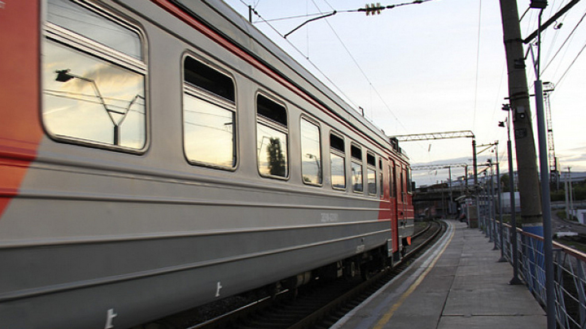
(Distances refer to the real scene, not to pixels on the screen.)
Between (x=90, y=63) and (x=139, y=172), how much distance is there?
2.25ft

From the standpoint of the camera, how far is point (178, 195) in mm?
3537

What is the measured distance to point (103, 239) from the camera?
284cm

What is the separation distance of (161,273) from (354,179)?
210 inches

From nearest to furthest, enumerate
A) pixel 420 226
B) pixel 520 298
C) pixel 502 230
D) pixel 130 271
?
pixel 130 271 < pixel 520 298 < pixel 502 230 < pixel 420 226

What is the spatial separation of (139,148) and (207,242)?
940 millimetres

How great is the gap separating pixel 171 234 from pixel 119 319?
0.62m

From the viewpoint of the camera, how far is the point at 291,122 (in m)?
5.84

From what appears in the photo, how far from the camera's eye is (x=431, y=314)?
7.22 m

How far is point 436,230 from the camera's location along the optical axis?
38031 mm

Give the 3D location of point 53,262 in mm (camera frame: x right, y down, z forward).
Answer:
(-1155, 471, 2570)

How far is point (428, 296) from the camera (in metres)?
8.74

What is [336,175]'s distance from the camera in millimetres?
7336

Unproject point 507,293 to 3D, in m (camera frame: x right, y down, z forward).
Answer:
(3.51, 2.11, 8.74)

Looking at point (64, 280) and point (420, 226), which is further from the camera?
point (420, 226)

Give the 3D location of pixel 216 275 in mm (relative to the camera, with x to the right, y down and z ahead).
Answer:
(-572, 830, 3990)

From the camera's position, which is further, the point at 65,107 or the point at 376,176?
the point at 376,176

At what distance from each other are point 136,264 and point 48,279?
61 centimetres

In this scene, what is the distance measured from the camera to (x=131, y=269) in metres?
3.06

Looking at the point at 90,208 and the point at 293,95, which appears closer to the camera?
the point at 90,208

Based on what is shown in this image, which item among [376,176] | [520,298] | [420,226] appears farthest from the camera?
[420,226]

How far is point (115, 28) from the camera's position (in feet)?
10.3

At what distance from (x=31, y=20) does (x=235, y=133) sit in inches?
84.3
